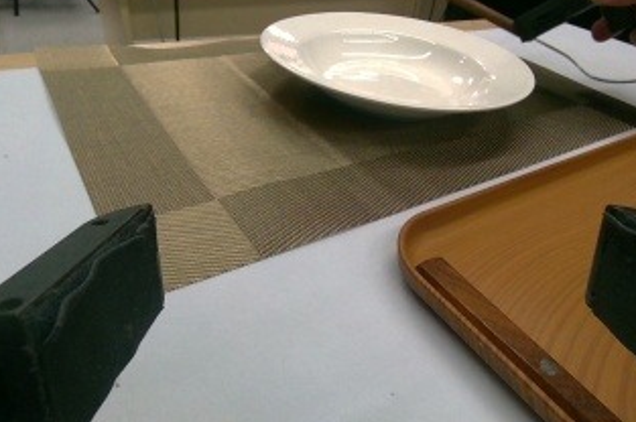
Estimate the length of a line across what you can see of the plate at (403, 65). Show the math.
Real size ≈ 20.1 cm
Edges: (260, 43), (530, 88)
Apparent size = √((530 − 260)² + (88 − 43)²) = 274 px
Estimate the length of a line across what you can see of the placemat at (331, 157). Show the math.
Real size ≈ 34.4 cm
Edges: (80, 170), (583, 144)
Apparent size = √((583 − 80)² + (170 − 144)²) = 504 px
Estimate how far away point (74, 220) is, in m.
0.21
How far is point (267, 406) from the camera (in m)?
0.15
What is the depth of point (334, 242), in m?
0.21
